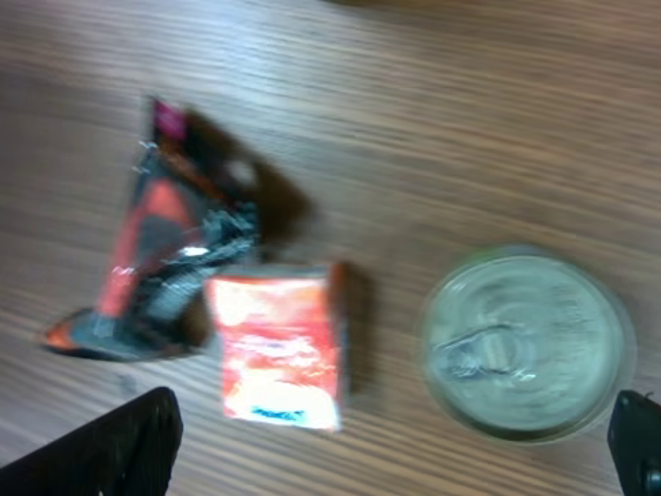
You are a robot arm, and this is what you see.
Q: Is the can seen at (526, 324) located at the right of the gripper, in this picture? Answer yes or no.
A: Yes.
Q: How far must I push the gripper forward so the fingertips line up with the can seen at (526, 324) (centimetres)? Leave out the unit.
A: 9.6
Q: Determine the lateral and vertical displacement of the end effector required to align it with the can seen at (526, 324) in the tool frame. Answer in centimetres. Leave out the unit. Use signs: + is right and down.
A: (5.8, 4.3)
